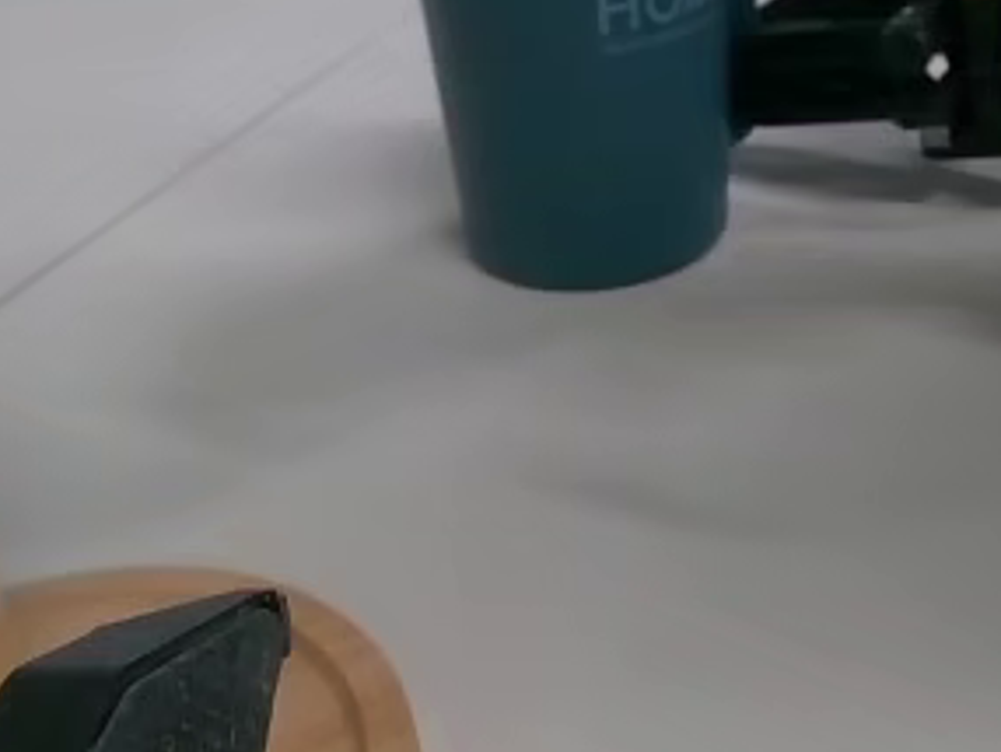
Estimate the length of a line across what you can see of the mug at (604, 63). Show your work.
Physical span: about 7.5 cm
Edge pixels: (442, 94), (734, 40)
Span in the image = sqrt((734 - 442)^2 + (94 - 40)^2) = 297 px
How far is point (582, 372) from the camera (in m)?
0.338
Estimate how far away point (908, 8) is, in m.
0.357
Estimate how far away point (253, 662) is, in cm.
9.7
